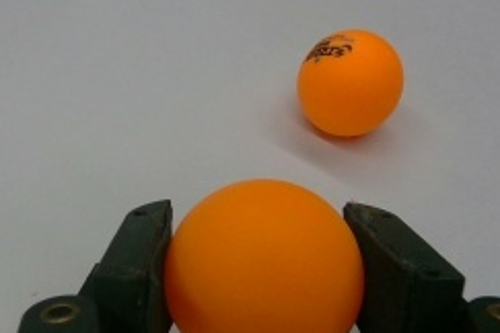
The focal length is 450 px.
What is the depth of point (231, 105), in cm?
19.1
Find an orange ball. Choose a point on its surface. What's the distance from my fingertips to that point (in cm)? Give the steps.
Where the fingertips would meet: pixel (256, 245), depth: about 11.2 cm
Orange ball: pixel (350, 75), depth: about 15.6 cm
Forward = object depth - fingertip depth = 15.6 - 11.2 = 4.4 cm
Right of the fingertips: about 3.7 cm
Down from the fingertips: about -5.6 cm
Distance = sqrt(forward^2 + right^2 + down^2) = sqrt(4.4^2 + 3.7^2 + (-5.6)^2) = 8.0 cm
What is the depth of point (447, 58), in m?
0.22
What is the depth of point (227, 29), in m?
0.23
